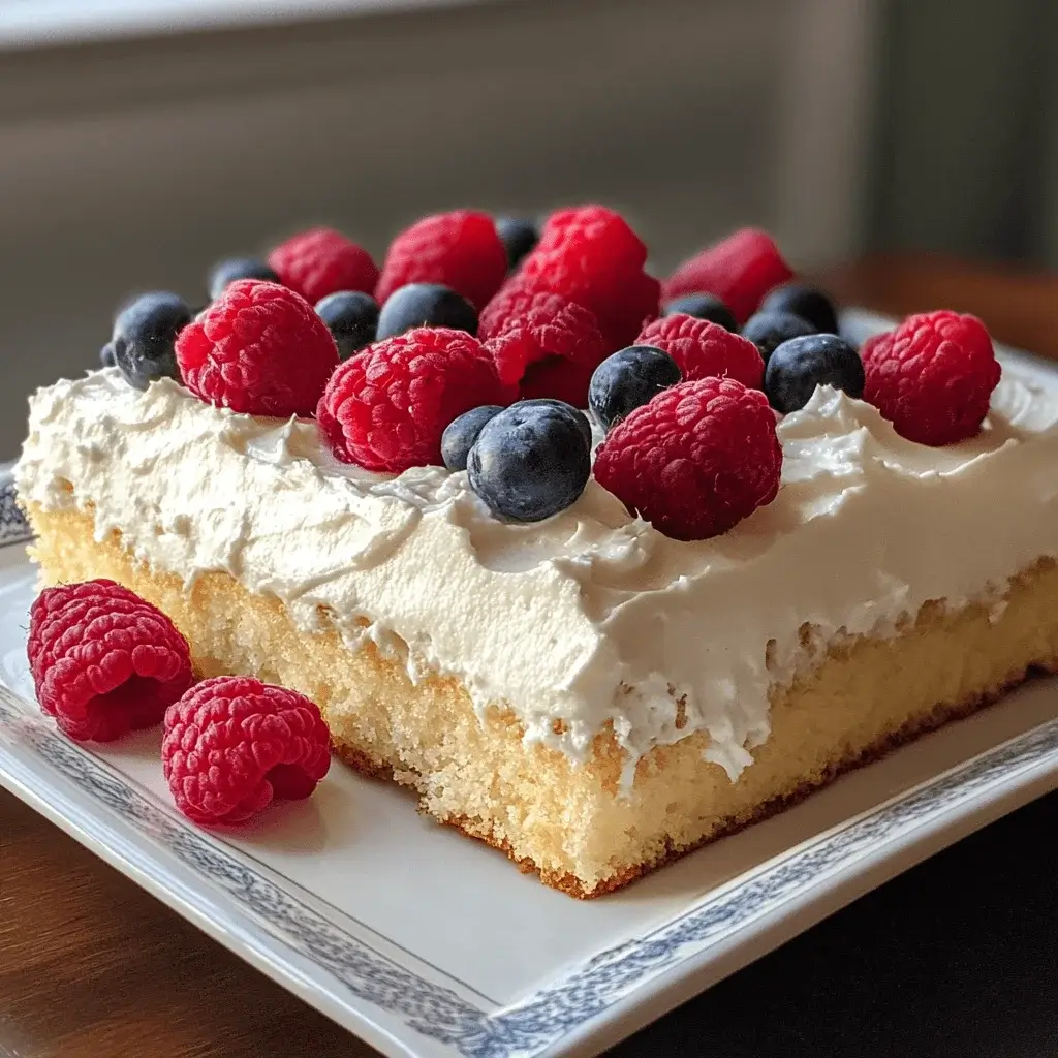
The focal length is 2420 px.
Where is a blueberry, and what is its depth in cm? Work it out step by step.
Position in the image: (530, 461)
Opposite edges: (483, 499), (582, 415)
Size in the image = sqrt((582 - 483)^2 + (499 - 415)^2) = 130 px
True size ≈ 1.5 cm
Distance from the camera = focal length * true size / size in the image = 2420 * 1.5 / 130 = 27.9 cm
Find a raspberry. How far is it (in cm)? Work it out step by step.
Position in the image: (405, 397)
Opposite edges: (327, 439), (488, 354)
Size in the image = sqrt((488 - 327)^2 + (439 - 354)^2) = 182 px
True size ≈ 2.2 cm
Distance from the camera = focal length * true size / size in the image = 2420 * 2.2 / 182 = 29.3 cm
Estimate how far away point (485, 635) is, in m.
0.275
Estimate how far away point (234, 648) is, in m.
0.313
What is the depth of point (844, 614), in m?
0.288
